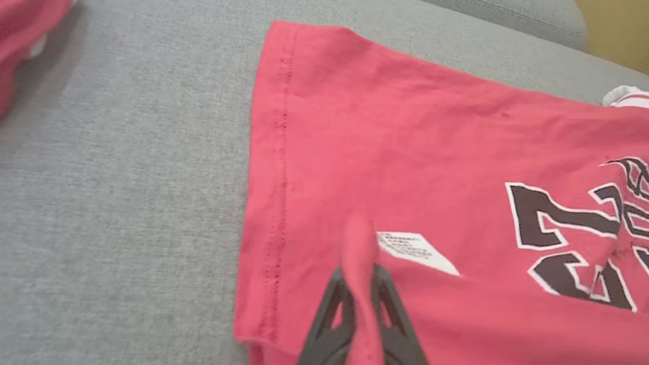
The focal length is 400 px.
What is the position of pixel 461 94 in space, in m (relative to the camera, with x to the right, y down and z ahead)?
(0.089, -0.057, 0.262)

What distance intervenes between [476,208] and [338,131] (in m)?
0.08

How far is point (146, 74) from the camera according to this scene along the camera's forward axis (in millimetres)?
222

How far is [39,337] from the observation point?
0.14 metres

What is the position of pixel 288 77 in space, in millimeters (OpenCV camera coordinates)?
(-19, -56, 228)

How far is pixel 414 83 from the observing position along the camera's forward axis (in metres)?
0.25

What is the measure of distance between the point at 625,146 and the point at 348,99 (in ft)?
0.65

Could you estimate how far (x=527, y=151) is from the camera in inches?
9.81

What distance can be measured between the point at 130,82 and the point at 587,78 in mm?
377

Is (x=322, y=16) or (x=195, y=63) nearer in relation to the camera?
(x=195, y=63)

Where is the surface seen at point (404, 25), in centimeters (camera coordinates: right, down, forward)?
(6.5, -12.6, 33.4)

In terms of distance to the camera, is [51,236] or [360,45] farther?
[360,45]

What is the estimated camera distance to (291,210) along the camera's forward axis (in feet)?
0.57

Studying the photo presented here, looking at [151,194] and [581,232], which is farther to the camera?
[581,232]

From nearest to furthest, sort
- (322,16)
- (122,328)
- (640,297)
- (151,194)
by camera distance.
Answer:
(122,328) → (151,194) → (640,297) → (322,16)

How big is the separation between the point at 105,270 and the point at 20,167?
0.200ft

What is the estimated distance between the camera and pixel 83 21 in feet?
0.79

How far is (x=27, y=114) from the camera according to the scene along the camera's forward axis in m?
0.19

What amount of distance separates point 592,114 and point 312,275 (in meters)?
0.24

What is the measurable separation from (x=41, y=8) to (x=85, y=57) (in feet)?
0.09

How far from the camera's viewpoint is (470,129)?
9.81 inches

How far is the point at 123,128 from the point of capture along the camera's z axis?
0.643ft

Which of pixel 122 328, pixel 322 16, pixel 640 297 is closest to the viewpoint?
pixel 122 328
